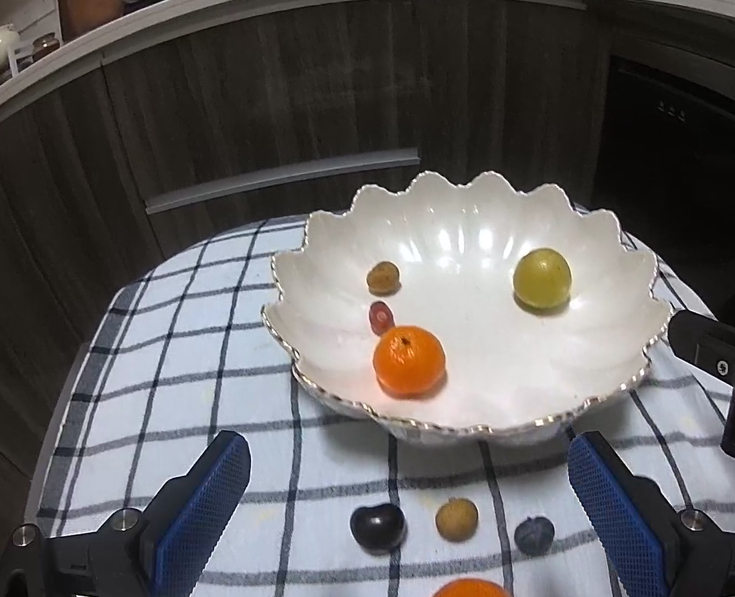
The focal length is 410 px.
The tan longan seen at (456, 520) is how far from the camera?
around 0.186 m
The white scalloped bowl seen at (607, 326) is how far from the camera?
around 0.267 m
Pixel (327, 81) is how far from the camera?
around 0.680 m
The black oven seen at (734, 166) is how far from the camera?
around 0.397 m
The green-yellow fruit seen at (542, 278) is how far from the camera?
around 0.291 m
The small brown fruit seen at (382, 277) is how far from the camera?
around 0.340 m
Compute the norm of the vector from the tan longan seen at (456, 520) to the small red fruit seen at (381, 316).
around 0.162 m
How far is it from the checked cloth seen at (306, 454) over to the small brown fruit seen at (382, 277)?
around 0.158 m
